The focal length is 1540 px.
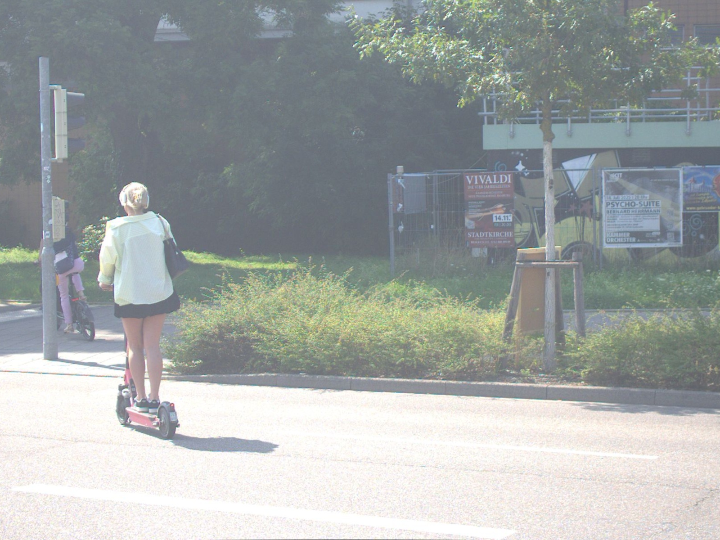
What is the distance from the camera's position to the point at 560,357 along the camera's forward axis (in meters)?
15.1

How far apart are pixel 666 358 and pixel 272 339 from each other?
13.1 feet

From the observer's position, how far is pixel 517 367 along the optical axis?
15.1 meters

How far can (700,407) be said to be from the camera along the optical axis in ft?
44.4

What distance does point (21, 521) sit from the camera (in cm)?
822

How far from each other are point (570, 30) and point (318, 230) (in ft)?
76.2

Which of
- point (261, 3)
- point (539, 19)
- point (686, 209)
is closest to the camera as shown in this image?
point (539, 19)

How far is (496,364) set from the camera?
50.7 ft

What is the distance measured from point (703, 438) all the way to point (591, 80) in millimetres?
4062

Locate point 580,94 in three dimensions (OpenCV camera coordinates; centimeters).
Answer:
(211, -167, 1481)

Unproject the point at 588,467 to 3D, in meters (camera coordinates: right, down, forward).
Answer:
(1.53, 1.31, 10.33)

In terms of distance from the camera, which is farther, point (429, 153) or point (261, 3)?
point (429, 153)

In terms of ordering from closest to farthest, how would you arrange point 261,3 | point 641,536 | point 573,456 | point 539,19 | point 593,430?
point 641,536 → point 573,456 → point 593,430 → point 539,19 → point 261,3

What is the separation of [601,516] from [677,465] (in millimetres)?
1909

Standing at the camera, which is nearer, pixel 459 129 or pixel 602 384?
pixel 602 384

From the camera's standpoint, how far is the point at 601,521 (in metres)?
8.40

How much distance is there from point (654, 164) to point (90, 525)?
18.0 metres

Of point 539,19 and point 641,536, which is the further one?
point 539,19

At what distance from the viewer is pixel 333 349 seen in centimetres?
1535

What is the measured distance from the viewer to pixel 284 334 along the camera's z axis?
15741 millimetres

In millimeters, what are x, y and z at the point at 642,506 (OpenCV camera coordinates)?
(1618, 1345, 8866)

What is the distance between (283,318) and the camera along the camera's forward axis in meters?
16.1

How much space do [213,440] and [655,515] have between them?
4.11 m
